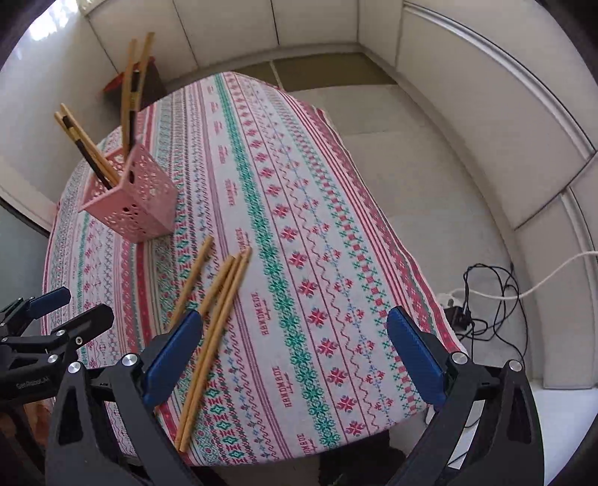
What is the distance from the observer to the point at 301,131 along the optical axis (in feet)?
0.929

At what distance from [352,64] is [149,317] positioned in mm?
1193

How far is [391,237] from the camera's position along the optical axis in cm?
23.0

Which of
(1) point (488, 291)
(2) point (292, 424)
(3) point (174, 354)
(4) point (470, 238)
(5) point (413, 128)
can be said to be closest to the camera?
(3) point (174, 354)

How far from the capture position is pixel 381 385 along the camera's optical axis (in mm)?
165

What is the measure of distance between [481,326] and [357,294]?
43.3 cm

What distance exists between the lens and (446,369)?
0.199ft

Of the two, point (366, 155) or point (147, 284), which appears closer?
point (147, 284)

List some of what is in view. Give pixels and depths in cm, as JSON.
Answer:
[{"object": "plug", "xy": [459, 318], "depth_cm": 31.1}, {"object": "tablecloth", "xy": [299, 224], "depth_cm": 23.1}]

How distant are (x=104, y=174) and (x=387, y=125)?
29.39 inches

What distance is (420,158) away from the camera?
565 mm

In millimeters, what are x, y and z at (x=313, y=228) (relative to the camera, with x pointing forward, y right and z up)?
(227, 18, 18)

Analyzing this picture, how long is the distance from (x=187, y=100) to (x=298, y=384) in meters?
0.495

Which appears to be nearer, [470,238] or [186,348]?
[186,348]

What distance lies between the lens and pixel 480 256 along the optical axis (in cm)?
44.2

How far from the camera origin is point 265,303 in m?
0.206

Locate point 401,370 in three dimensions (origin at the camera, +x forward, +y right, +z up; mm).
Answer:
(167, 95, -109)

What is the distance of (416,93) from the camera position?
0.614 m
